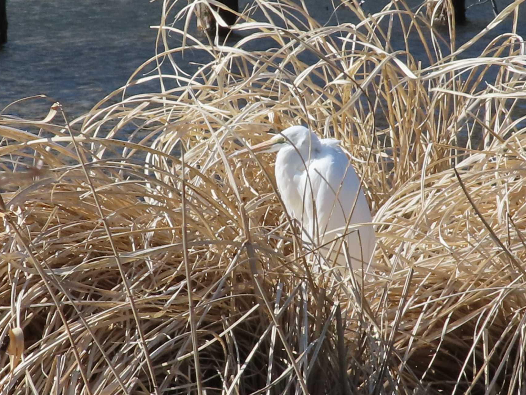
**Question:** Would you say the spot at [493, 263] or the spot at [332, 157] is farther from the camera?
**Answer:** the spot at [332, 157]

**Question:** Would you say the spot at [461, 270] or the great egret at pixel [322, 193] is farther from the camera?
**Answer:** the great egret at pixel [322, 193]

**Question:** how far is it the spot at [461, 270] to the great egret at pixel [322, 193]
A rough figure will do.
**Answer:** 0.8 m

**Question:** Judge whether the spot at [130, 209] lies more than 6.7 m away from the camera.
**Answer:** no

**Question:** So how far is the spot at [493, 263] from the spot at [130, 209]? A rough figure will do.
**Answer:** 1.0 m

